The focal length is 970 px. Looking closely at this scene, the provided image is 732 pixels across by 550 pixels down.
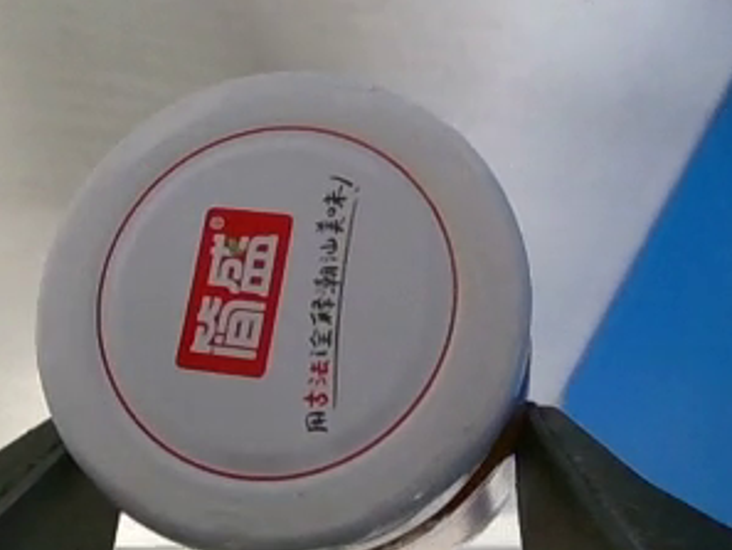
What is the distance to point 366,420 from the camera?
0.11 meters

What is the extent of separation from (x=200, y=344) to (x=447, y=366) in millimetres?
30

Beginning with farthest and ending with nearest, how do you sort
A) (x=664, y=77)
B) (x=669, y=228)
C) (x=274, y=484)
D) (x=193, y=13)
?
(x=669, y=228) → (x=664, y=77) → (x=193, y=13) → (x=274, y=484)

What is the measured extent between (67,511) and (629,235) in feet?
0.52

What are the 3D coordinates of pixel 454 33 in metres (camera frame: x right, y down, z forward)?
(0.017, -0.047, 0.190)

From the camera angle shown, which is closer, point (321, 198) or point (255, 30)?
point (321, 198)

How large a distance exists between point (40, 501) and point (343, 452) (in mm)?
35

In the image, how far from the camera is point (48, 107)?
0.624ft

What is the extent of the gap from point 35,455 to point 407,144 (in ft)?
0.20

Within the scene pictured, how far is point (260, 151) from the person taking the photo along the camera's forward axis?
12.5 cm

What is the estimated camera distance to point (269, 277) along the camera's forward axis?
118 millimetres

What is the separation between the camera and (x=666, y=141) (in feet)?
0.71

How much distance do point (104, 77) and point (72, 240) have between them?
73mm

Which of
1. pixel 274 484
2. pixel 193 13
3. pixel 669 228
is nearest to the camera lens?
pixel 274 484

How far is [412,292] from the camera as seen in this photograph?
0.380 feet

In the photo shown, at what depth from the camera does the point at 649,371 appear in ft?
0.73

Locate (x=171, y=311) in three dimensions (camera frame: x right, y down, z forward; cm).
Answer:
(-2.4, 0.5, 11.8)

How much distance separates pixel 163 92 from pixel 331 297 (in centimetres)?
9.1

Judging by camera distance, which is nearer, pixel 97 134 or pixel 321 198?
pixel 321 198

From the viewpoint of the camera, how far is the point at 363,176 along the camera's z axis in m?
0.12

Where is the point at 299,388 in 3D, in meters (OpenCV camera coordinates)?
(-0.008, 0.013, 0.113)

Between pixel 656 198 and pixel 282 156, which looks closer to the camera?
pixel 282 156

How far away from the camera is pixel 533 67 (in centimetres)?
19.8
